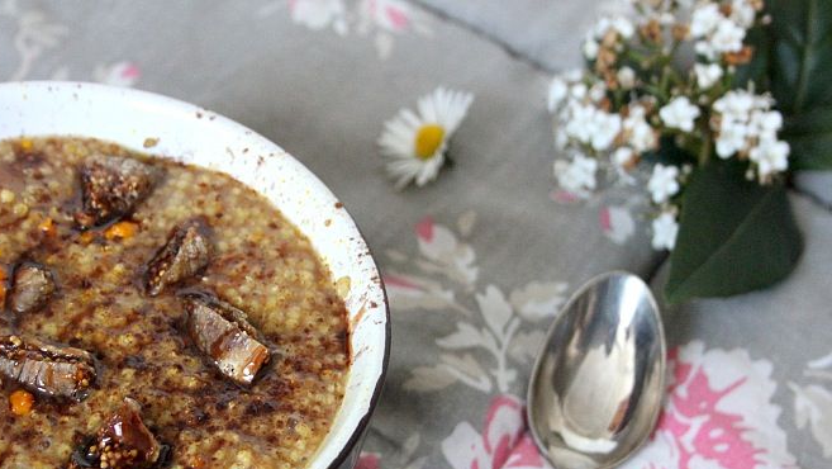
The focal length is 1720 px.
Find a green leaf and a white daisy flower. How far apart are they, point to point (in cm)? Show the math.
Green leaf: pixel (731, 236), depth ≈ 42.8 cm
White daisy flower: pixel (422, 136), depth ≈ 45.6 cm
Difference across the image ≈ 8.1 cm
Depth difference = 45.6 − 42.8 = 2.8 cm
Distance = √(difference across the image² + depth difference²) = √(8.1² + 2.8²) = 8.6 cm
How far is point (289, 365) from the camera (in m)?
0.35
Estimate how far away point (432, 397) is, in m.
0.41
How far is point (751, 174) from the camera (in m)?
0.43
